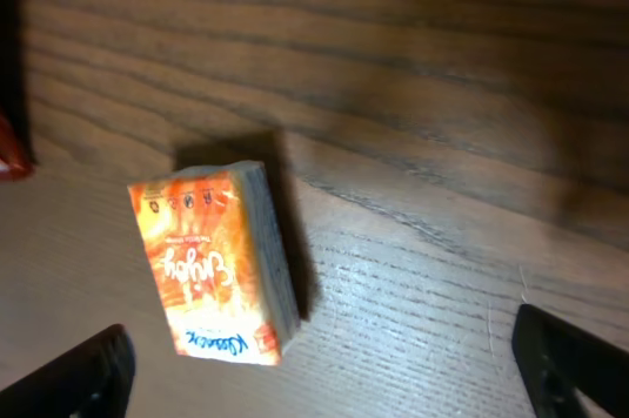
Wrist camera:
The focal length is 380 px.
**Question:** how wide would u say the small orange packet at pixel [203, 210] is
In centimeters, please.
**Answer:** about 5.2 cm

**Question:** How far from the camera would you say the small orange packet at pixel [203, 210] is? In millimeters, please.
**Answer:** about 131 mm

